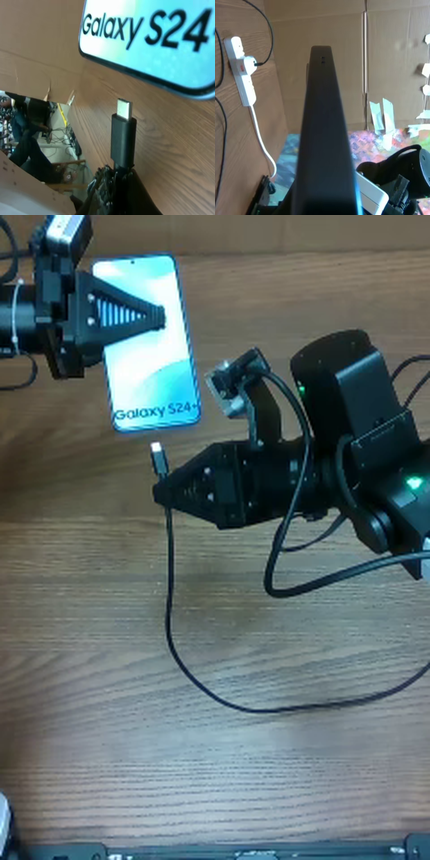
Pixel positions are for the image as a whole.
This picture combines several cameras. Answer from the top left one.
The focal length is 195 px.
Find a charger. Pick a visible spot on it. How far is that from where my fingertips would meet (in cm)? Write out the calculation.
Where the fingertips would meet: at (123, 177), depth ≈ 9.5 cm
Charger: at (123, 140), depth ≈ 8.4 cm
Forward = object depth − fingertip depth = 8.4 − 9.5 = -1.1 cm
Right of the fingertips ≈ 0.0 cm
Down from the fingertips ≈ -2.0 cm
Total distance = √(forward² + right² + down²) = √((-1.1)² + 0.0² + (-2.0)²) = 2.3 cm
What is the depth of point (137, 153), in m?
0.47
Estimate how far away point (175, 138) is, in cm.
38.9
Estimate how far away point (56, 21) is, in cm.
69.3
